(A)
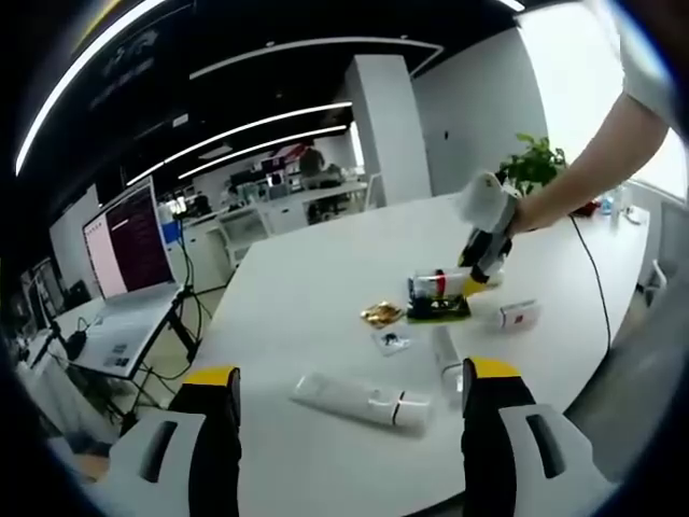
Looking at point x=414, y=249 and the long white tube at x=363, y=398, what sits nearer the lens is the long white tube at x=363, y=398.
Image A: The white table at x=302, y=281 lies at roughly 0.621m from the camera.
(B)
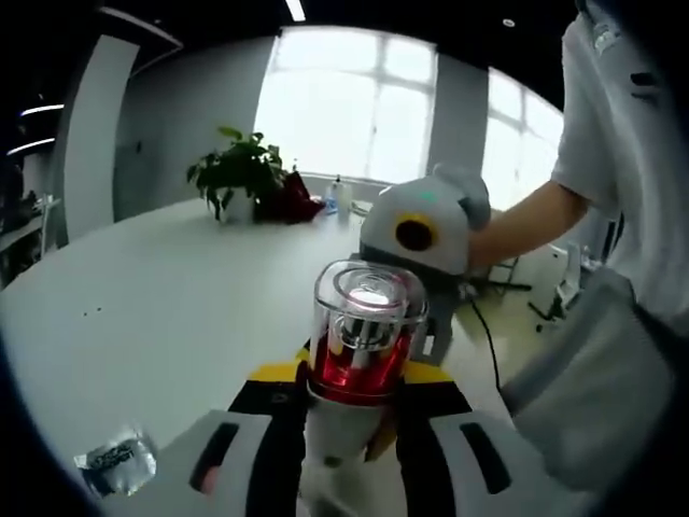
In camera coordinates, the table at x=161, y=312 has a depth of 0.250m.
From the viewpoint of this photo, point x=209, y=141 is 1.879m away.
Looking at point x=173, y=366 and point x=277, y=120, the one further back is point x=277, y=120.
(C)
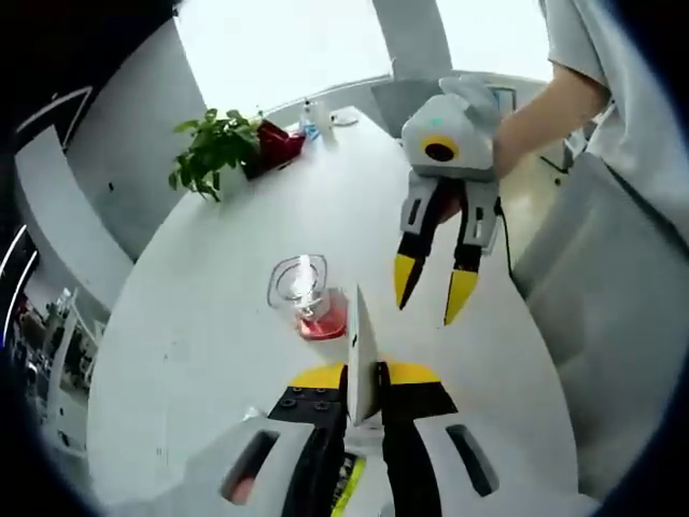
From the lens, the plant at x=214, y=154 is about 0.590m away.
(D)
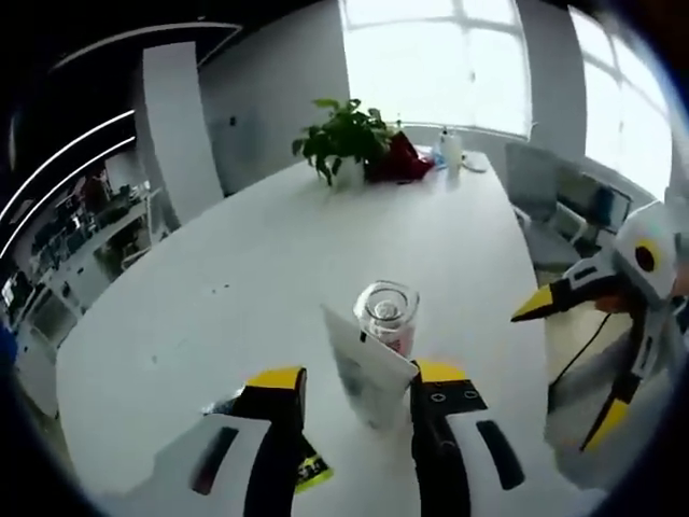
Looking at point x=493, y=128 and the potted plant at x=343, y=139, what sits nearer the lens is the potted plant at x=343, y=139.
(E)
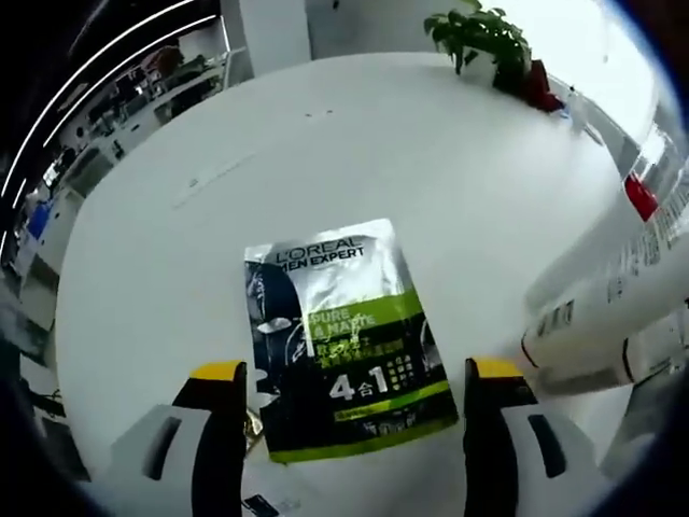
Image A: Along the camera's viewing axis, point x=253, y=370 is 0.340m out.
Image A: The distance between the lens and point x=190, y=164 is 4.176m.
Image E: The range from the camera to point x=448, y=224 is 0.183m.
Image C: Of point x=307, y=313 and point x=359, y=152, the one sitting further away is point x=359, y=152.
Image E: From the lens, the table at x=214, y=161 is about 0.264m away.
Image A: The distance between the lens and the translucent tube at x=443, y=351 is 0.270m.
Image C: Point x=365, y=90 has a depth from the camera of 1.730m.
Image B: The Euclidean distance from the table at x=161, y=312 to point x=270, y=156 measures 0.667m.
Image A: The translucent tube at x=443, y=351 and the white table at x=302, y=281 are 0.440m apart.
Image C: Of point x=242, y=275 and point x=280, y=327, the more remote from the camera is point x=242, y=275.
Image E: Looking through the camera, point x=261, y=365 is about 0.129m away.
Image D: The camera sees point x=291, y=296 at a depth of 0.394m.
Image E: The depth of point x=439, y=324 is 0.140m.
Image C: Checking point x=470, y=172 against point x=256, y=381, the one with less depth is point x=470, y=172.
